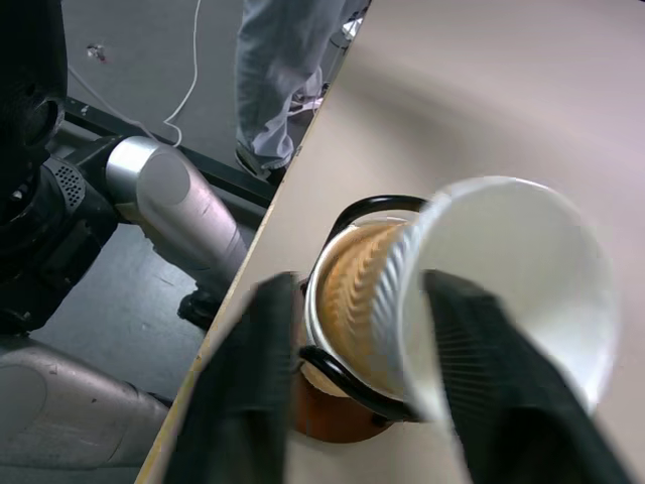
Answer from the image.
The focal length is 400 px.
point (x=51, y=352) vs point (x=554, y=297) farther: point (x=51, y=352)
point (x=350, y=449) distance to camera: 22.8 cm
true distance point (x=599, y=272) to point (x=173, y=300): 100.5 cm
